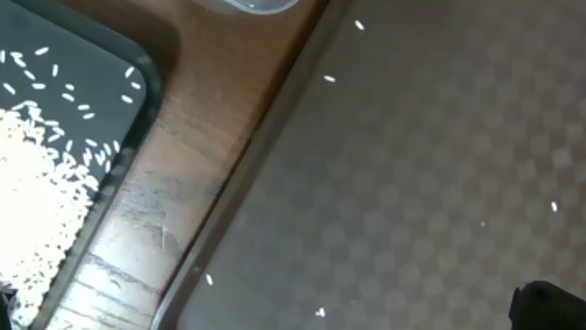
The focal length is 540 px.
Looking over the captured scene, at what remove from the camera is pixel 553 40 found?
1.068 ft

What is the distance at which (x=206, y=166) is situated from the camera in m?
0.30

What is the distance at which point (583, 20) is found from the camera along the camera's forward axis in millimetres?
328

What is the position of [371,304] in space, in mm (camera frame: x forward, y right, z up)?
(323, 45, -81)

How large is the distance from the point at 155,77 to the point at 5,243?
11.7 centimetres

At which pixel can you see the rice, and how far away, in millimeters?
[13,163], 270 millimeters

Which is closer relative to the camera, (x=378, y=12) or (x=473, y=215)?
(x=378, y=12)

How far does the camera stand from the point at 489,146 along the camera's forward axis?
1.067 feet

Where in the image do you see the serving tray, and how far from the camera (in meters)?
(471, 158), 0.324 meters

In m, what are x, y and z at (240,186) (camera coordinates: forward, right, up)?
(0.299, -0.030, -0.012)

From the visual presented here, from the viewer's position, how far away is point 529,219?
1.104ft

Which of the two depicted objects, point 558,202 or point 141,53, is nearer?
point 141,53

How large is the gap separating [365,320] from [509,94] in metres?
0.16

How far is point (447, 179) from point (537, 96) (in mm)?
76

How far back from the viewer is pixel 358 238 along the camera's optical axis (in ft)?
1.04

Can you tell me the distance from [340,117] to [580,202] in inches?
6.46

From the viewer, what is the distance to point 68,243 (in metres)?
0.28

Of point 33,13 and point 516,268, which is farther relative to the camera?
point 516,268

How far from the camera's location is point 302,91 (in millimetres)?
299
